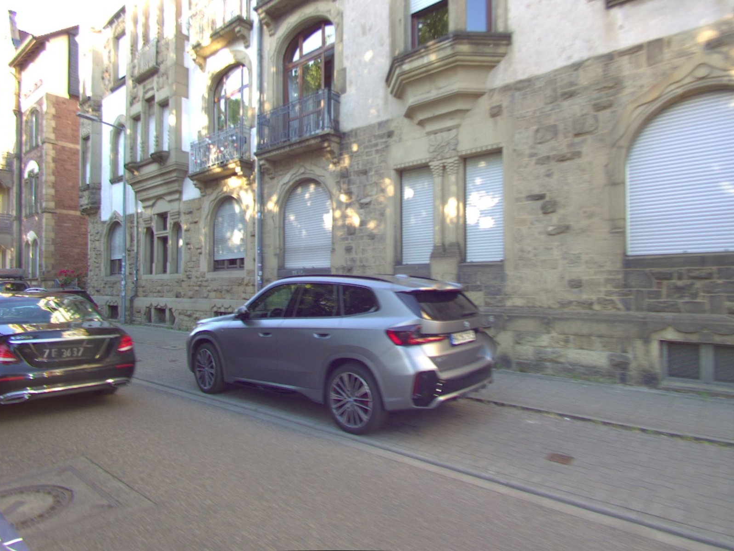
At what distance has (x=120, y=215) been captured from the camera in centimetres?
1697

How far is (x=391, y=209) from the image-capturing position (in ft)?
30.0

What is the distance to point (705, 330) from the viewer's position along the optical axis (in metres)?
6.07

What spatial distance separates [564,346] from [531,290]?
3.12ft

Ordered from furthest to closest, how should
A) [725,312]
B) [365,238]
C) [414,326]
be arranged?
[365,238], [725,312], [414,326]

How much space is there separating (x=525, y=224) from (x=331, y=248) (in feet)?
14.5

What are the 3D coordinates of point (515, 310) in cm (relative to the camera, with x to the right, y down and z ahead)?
(240, 55, 757)

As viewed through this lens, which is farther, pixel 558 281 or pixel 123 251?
pixel 123 251

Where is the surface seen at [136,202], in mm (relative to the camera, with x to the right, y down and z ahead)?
(-8418, -2589, 16150)

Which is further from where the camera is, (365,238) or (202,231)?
(202,231)

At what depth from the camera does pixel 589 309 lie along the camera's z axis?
6.95 meters

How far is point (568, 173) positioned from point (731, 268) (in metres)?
2.36

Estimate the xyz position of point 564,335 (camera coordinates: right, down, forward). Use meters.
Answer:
(2.93, 0.87, 7.05)

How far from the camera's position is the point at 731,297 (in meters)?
5.98

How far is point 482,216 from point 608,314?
8.42ft

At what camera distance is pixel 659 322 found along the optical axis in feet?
20.7

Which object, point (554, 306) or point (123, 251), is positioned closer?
point (554, 306)

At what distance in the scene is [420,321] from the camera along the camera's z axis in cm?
427

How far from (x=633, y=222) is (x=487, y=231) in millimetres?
2188

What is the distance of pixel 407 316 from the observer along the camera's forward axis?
4.42m

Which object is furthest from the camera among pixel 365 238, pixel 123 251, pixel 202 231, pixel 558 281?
pixel 123 251

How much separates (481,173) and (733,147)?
11.1 feet

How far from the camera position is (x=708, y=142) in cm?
631
